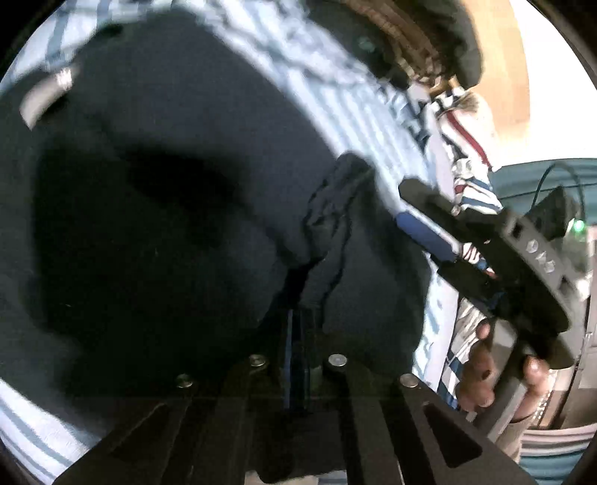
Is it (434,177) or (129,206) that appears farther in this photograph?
(434,177)

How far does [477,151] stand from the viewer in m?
0.556

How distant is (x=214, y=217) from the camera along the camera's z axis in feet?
0.410

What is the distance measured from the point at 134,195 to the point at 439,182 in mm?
556

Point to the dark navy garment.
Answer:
(157, 209)

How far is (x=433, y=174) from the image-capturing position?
1.394ft

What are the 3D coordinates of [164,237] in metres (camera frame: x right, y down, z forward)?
(-0.069, -0.008, 0.105)

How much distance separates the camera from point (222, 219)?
0.128 m

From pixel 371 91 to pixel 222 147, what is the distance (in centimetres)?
29.4

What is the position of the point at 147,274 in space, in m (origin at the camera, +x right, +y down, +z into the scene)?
(-0.075, 0.011, 0.098)

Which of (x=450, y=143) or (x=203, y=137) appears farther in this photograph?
(x=450, y=143)

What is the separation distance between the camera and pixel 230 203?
0.431 feet

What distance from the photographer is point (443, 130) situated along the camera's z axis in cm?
60.5

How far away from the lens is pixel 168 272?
0.105 m

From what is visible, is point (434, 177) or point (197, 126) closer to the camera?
point (197, 126)

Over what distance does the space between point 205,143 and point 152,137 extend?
34 mm

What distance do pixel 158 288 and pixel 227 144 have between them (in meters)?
0.095

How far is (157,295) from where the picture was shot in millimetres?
100
